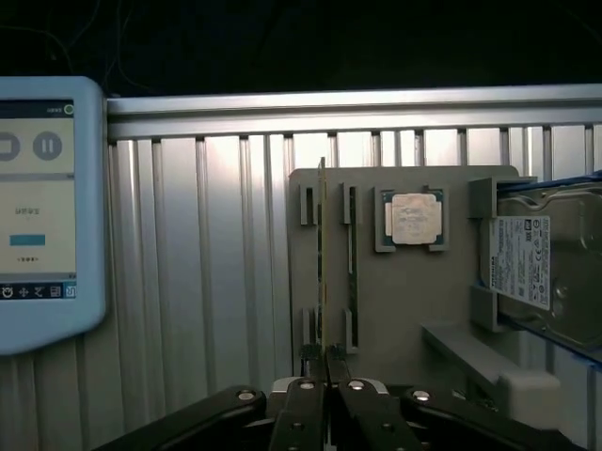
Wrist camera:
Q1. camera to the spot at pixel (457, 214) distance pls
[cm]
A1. 33.2

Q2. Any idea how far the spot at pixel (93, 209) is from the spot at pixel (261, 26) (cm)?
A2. 100.6

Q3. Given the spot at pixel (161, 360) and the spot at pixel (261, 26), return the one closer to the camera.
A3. spot at pixel (161, 360)

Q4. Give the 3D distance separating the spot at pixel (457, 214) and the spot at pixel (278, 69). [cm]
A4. 92.8

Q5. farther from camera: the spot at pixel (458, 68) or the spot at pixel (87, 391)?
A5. spot at pixel (458, 68)

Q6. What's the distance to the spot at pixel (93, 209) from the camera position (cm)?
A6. 30.1

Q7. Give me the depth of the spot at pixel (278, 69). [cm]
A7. 110.6

